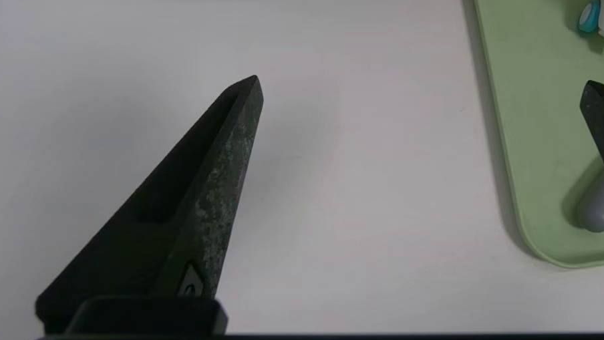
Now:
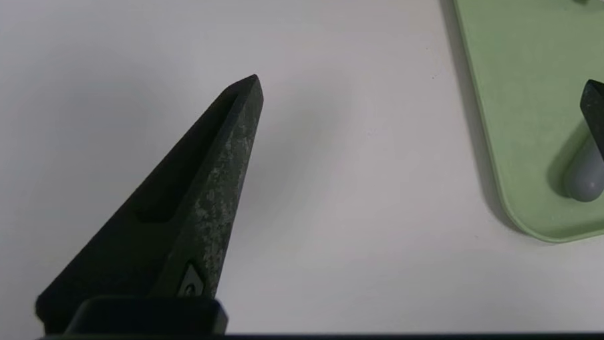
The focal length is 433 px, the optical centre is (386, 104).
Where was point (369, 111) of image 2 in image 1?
[403, 137]
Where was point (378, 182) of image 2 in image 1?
[408, 201]
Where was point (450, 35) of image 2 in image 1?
[478, 74]
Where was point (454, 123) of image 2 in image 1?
[479, 152]
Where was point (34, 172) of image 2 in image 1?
[106, 169]
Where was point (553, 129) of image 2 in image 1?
[569, 164]
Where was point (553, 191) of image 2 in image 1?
[567, 221]
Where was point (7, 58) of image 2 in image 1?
[92, 69]
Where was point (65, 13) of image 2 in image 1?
[144, 33]
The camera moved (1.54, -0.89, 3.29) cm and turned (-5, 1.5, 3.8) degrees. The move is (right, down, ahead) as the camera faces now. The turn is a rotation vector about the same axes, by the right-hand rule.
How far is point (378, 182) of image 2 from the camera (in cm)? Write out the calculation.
In image 1: (408, 201)
Lens distortion: small
Corrected for the turn = (408, 201) rotated by (5, -1.5, -3.8) degrees = (401, 161)
Disparity in x = 401 - 378 = 23 px
Pixels from centre = 401 - 386 = 15 px
Depth = (focal length × move right - pixels from centre × move ahead) / disparity = (433 × 1.54 - 15 × 3.29) / 23 = (666.82 - 49.35) / 23 = 617.47 / 23 = 26.8 cm
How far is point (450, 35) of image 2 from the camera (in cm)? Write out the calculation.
In image 1: (478, 74)
Lens distortion: small
Corrected for the turn = (478, 74) rotated by (5, -1.5, -3.8) degrees = (464, 30)
Disparity in x = 464 - 450 = 14 px
Pixels from centre = 464 - 386 = 78 px
Depth = (focal length × move right - pixels from centre × move ahead) / disparity = (433 × 1.54 - 78 × 3.29) / 14 = (666.82 - 256.62) / 14 = 410.2 / 14 = 29.3 cm
